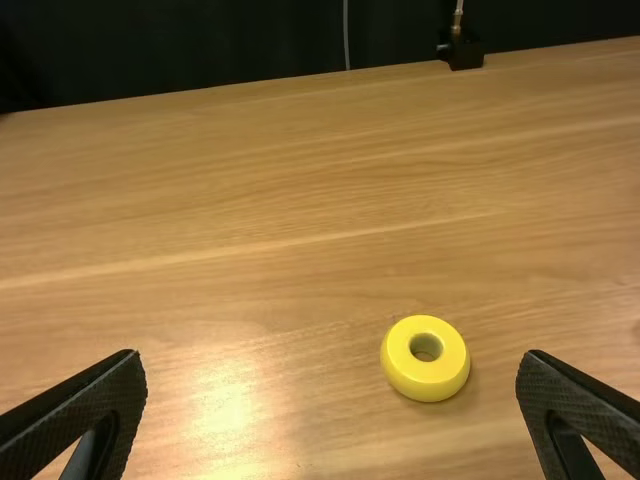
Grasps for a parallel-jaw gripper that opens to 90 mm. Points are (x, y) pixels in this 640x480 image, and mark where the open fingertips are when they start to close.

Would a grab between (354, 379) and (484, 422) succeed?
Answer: No

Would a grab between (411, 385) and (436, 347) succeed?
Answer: No

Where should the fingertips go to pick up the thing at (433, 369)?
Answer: [[364, 349], [487, 382]]

